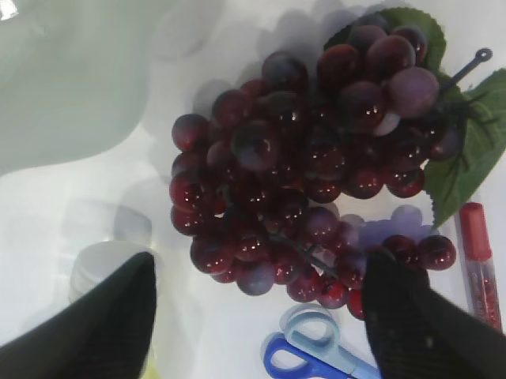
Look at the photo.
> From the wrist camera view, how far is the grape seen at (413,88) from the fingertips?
0.084 meters
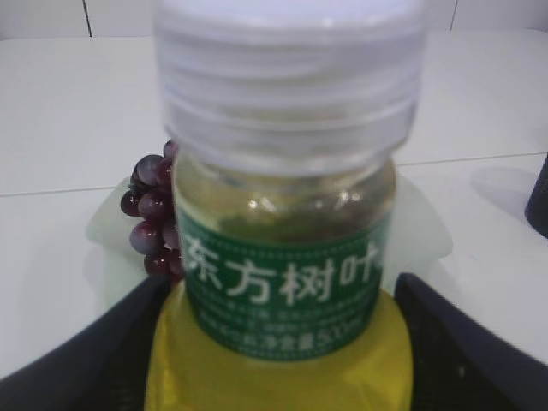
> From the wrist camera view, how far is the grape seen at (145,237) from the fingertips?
0.134 meters
